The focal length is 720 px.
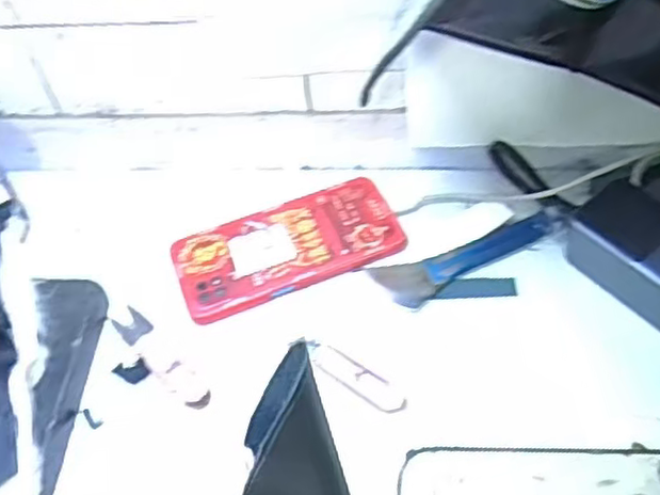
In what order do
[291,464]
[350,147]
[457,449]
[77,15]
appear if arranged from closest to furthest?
[291,464]
[457,449]
[77,15]
[350,147]

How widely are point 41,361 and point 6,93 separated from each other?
23.7cm

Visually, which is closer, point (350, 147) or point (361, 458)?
point (361, 458)

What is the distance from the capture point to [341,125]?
55.3 centimetres

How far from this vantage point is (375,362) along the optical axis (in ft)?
1.518

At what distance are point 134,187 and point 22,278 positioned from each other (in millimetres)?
145

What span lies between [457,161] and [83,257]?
296 mm

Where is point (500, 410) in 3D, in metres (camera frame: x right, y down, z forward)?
(0.103, 0.098, 0.428)

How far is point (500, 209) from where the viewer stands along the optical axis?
0.531m

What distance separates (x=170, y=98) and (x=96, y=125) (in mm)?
61

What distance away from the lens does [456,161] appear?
574 millimetres

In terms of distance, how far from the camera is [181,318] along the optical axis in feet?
1.642

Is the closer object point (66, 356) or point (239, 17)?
point (66, 356)

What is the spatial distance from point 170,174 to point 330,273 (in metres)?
0.185

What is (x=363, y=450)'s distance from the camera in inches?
16.77

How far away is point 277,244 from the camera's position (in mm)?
516

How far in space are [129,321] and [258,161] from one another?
0.174 meters

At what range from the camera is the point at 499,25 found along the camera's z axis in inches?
18.07

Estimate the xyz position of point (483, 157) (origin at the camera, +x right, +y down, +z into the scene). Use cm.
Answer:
(12.1, -7.1, 56.3)

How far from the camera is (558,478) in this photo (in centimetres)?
40.0

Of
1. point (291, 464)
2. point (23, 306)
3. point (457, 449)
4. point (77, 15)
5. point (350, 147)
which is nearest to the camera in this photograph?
point (291, 464)

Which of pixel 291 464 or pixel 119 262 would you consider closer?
pixel 291 464

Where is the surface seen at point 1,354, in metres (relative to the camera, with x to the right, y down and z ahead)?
(-0.196, 0.064, 0.444)
